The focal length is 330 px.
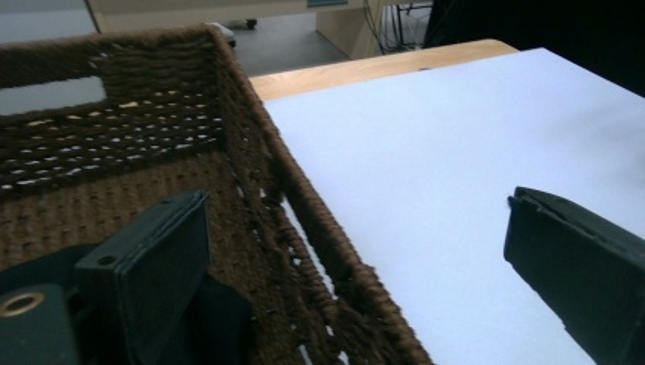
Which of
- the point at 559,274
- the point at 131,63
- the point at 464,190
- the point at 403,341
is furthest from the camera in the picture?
the point at 464,190

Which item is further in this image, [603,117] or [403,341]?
[603,117]

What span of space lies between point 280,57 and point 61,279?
1.758m

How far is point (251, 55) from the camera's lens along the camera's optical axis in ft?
5.861

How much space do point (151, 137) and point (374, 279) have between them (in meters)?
0.254

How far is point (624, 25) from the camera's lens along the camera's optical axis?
0.757 meters

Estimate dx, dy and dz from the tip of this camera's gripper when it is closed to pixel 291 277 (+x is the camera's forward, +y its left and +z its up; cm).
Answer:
(8.3, 2.8, -4.9)

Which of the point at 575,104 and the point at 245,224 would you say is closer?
the point at 245,224

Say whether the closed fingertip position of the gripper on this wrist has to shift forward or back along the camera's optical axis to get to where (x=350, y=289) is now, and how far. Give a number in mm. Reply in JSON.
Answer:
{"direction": "forward", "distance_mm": 21}

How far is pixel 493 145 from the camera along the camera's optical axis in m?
0.386

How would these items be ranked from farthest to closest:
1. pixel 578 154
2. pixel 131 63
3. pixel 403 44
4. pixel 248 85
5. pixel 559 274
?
pixel 403 44, pixel 578 154, pixel 131 63, pixel 248 85, pixel 559 274

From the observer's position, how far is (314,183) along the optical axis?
1.039 feet

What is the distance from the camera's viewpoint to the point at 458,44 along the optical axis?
0.635 m

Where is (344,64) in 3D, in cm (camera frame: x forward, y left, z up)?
(53.7, -3.5, 19.2)

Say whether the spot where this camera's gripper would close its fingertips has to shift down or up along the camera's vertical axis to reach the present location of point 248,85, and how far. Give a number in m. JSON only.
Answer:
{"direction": "up", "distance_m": 0.069}

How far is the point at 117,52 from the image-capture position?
0.238 metres

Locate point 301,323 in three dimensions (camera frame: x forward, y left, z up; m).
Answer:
(0.199, 0.013, -0.085)

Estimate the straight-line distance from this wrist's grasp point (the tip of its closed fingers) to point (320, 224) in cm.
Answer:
3.8

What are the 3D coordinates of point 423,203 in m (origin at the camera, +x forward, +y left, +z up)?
(0.311, -0.095, -0.019)

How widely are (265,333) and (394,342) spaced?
126mm

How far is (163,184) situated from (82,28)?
1.155 m

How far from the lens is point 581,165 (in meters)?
0.374

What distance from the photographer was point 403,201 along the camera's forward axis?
31.0 cm

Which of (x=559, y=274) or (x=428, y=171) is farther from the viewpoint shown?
(x=428, y=171)

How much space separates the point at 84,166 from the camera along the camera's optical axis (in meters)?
0.283

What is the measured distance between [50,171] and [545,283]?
0.341m

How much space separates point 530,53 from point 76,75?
2.198ft
